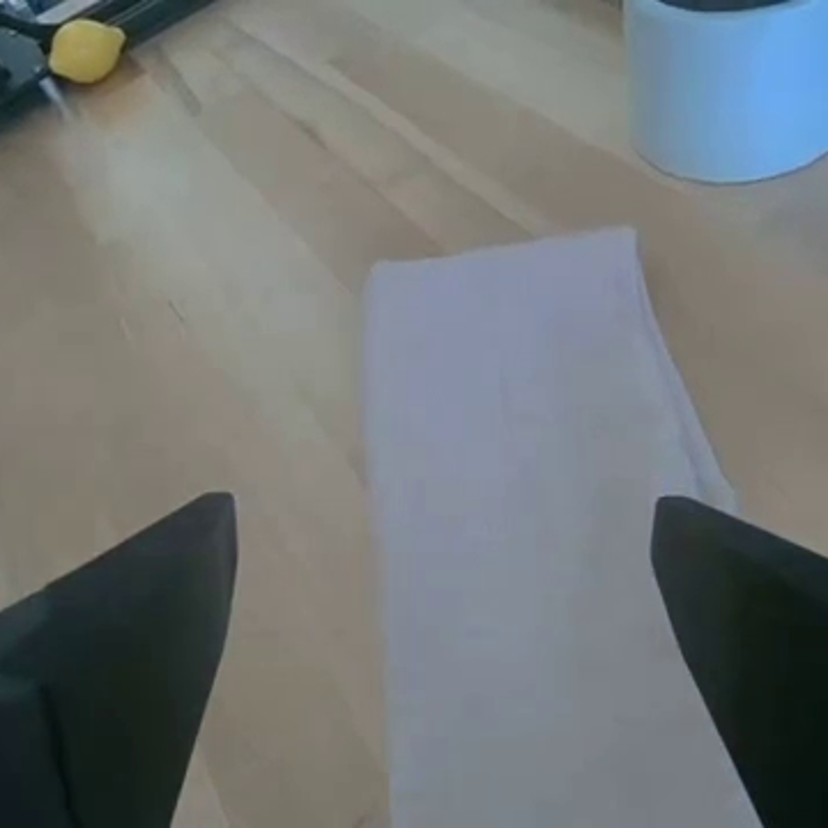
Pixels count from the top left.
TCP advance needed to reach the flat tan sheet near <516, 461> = 142 mm
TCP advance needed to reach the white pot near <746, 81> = 217 mm
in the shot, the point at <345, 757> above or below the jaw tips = below
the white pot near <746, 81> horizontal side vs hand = right
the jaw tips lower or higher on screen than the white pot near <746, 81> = lower
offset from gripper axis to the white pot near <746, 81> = 123 mm to the right, then 74 mm up
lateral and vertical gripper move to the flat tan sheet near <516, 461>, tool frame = 31 mm to the right, then 51 mm down
